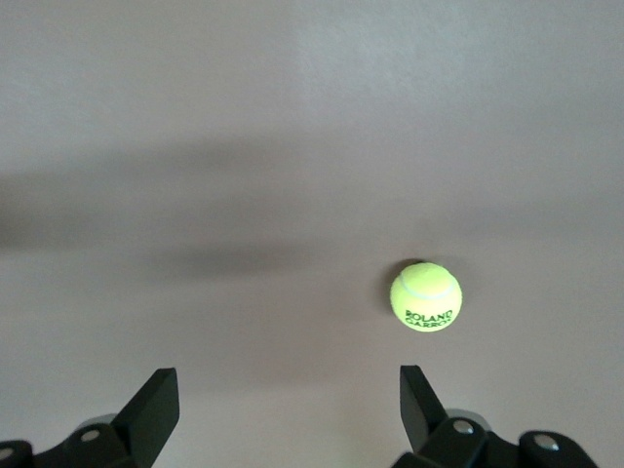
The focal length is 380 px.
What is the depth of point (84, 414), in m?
0.482
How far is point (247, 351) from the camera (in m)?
0.449
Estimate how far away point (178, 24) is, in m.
0.323
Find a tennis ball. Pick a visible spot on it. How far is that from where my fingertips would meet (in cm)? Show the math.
Where the fingertips would meet: at (289, 372), depth: about 16.4 cm
Tennis ball: at (425, 292), depth: about 36.6 cm
Forward = object depth - fingertip depth = 36.6 - 16.4 = 20.2 cm
Right of the fingertips: about 11.9 cm
Down from the fingertips: about -0.4 cm
Total distance = sqrt(forward^2 + right^2 + down^2) = sqrt(20.2^2 + 11.9^2 + (-0.4)^2) = 23.4 cm
